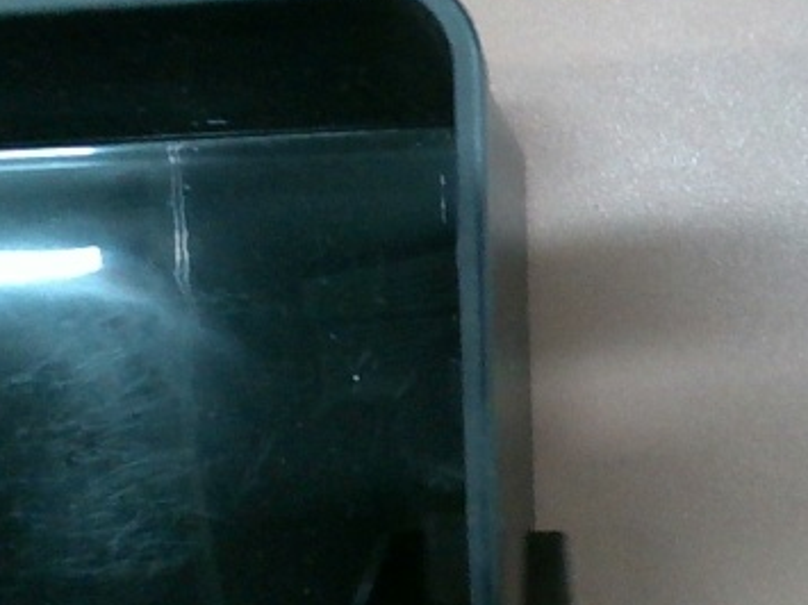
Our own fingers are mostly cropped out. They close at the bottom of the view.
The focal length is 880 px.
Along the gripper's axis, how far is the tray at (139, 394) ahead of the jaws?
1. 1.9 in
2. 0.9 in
1.
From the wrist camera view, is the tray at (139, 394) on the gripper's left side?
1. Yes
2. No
1.
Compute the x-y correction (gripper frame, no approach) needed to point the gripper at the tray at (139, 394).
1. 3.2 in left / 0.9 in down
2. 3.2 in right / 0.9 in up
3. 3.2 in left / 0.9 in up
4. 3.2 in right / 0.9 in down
3.
